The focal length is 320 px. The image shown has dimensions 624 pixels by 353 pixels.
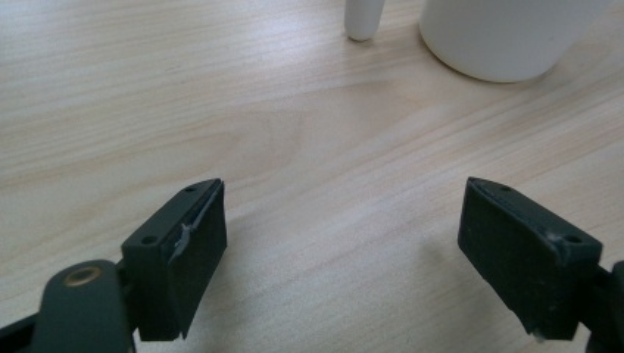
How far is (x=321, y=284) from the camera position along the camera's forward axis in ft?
0.34

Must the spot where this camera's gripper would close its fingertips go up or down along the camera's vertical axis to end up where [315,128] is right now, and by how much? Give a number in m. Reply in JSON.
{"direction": "up", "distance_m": 0.028}

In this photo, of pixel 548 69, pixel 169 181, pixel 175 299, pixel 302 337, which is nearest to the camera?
pixel 175 299

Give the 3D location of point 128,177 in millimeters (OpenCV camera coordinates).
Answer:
(-69, 0, 120)

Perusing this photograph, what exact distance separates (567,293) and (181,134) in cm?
13.1

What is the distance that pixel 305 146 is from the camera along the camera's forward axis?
13.1cm

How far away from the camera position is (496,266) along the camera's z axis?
0.258ft

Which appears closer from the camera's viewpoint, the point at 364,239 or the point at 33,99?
the point at 364,239

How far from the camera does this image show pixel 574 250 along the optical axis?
60 mm

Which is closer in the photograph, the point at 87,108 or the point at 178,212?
the point at 178,212

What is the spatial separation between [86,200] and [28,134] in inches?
1.71

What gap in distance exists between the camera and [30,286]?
0.10m

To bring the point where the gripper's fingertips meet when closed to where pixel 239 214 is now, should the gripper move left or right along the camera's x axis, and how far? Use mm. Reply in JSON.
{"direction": "left", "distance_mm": 36}

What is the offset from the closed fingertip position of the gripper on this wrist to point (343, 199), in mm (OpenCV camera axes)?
(2, 1, 6)

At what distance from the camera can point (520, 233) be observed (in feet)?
0.23

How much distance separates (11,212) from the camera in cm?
11.1

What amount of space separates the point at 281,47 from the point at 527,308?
0.475ft

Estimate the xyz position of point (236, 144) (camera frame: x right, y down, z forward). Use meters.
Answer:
(-0.031, -0.013, 0.129)

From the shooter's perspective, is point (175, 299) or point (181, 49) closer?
point (175, 299)

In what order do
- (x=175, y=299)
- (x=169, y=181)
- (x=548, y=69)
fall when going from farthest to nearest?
(x=548, y=69) → (x=169, y=181) → (x=175, y=299)

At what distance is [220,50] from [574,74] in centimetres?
17.9

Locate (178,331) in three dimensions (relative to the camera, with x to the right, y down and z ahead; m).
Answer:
(-0.028, 0.032, 0.066)

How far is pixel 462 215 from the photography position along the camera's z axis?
3.60 inches

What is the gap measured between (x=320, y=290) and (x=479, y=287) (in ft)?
0.17

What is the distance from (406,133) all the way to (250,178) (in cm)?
6.8

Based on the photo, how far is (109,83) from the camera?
143mm

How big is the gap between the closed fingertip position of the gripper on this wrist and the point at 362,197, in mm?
12
